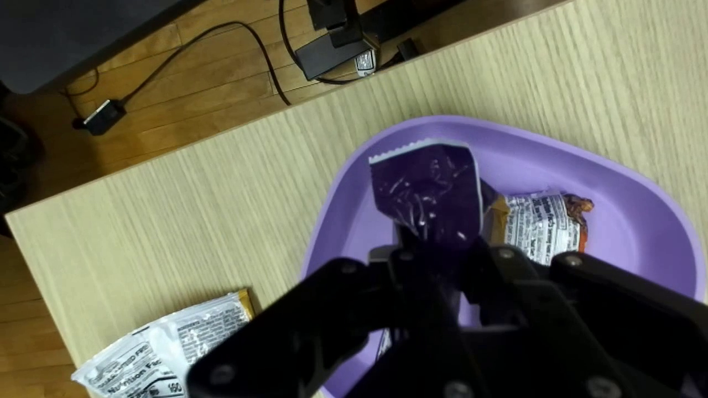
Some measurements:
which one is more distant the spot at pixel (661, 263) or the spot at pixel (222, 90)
The spot at pixel (222, 90).

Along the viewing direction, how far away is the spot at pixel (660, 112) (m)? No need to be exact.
Around 0.20 m.

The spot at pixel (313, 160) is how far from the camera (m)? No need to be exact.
Around 0.24 m.

